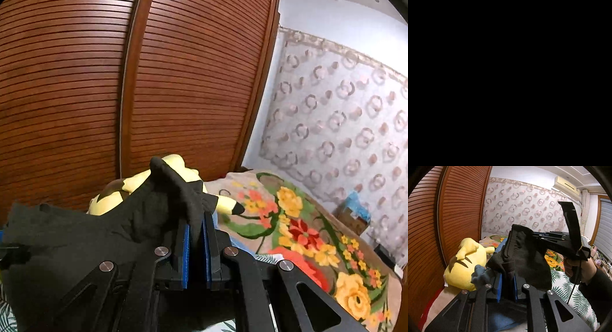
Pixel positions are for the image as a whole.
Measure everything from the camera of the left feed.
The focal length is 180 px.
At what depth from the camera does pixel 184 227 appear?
98 mm

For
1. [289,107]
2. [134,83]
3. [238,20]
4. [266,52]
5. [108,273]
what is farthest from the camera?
[289,107]

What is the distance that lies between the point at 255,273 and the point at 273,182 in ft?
3.32

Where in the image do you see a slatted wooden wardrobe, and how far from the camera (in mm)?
(110,89), 577 mm

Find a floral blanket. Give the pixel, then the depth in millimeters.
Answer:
[312,234], 690 millimeters

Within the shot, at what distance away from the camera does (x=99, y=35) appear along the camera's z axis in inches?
16.87

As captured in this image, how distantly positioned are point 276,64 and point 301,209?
4.865 ft

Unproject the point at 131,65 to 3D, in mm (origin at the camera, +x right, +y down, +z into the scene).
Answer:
(-263, -374, 563)

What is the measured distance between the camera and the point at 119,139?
703 millimetres

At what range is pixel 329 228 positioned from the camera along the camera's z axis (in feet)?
2.46

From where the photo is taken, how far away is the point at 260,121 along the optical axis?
1851mm

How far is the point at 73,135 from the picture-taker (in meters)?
0.55

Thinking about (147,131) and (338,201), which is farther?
(338,201)

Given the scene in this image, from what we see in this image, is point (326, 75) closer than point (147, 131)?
No

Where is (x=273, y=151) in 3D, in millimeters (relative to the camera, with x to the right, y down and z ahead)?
(746, -155, 1864)

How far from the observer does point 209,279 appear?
0.214 feet

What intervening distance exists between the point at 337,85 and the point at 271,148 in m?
0.98

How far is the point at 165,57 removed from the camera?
0.63m

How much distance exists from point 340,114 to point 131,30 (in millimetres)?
1647
